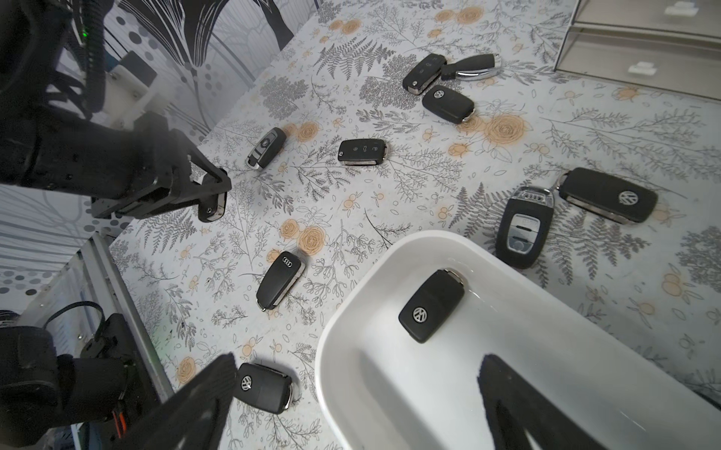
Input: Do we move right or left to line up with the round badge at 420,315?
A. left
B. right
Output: B. right
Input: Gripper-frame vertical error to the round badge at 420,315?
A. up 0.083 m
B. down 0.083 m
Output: B. down 0.083 m
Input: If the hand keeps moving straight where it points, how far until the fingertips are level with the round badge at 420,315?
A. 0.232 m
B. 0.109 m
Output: B. 0.109 m
